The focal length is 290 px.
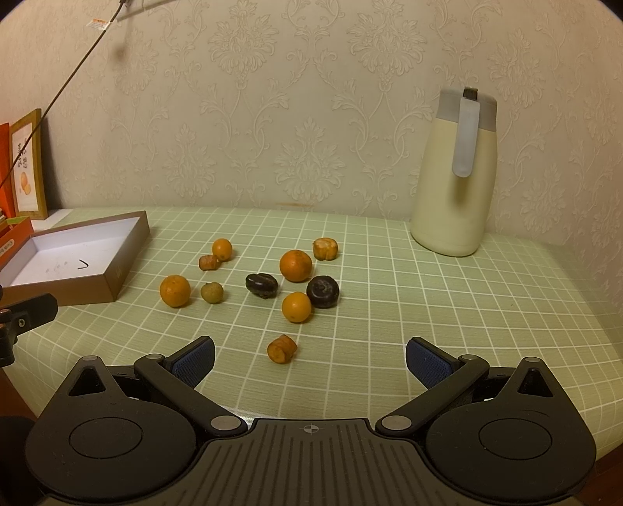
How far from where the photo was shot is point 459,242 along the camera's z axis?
1.420ft

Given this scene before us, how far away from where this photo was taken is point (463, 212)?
402mm

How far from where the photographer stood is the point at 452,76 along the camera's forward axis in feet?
1.315

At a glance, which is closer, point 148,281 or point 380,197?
point 148,281

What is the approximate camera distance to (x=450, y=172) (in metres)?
0.380

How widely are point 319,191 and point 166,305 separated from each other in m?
0.369

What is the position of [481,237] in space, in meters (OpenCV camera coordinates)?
(0.291, -0.054, 0.439)

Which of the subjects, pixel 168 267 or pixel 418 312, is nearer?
pixel 418 312

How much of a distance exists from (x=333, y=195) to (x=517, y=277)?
1.264 feet

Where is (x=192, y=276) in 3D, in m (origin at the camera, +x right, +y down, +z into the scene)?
(-0.172, 0.010, 0.397)

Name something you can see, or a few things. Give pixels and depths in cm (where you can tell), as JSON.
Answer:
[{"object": "greenish round fruit", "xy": [212, 292], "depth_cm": 34.0}, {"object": "cream thermos jug", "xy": [453, 171]}]

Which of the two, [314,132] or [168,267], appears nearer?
[168,267]

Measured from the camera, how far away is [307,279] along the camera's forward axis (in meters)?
0.395

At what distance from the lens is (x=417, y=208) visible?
469mm

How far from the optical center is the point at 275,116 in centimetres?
49.9

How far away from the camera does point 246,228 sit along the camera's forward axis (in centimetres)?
51.6

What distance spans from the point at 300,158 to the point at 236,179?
14.5cm

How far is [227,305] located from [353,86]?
428mm
